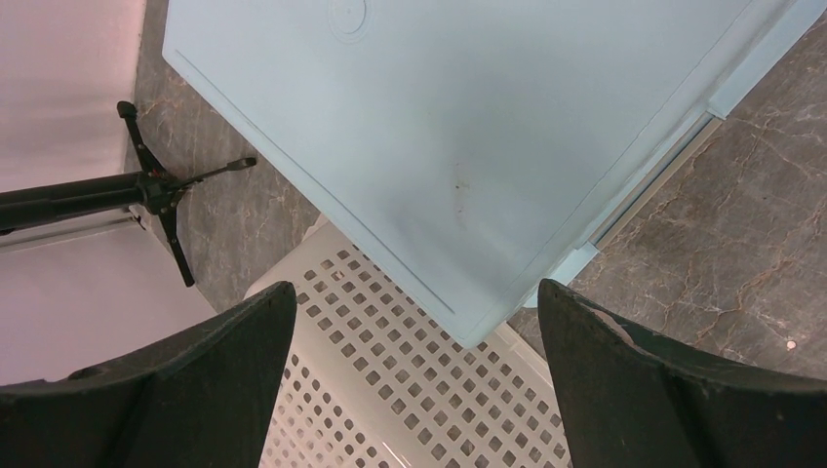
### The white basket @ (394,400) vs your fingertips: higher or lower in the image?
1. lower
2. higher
1

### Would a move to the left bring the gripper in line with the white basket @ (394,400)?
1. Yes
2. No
1

